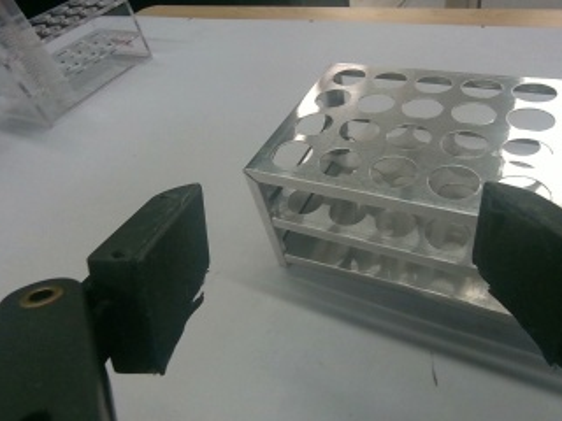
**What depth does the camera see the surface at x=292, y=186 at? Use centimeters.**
16.4 cm.

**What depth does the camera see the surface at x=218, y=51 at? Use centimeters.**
46.2 cm.

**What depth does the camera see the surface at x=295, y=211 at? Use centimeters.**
19.0 cm.

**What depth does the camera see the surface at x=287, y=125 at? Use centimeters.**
18.9 cm.

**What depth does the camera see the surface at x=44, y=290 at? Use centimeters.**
7.1 cm.

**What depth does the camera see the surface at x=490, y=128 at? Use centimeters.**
15.5 cm.

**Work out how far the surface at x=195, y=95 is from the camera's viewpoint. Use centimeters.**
39.4 cm.

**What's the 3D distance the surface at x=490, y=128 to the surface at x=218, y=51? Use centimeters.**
38.1 cm.

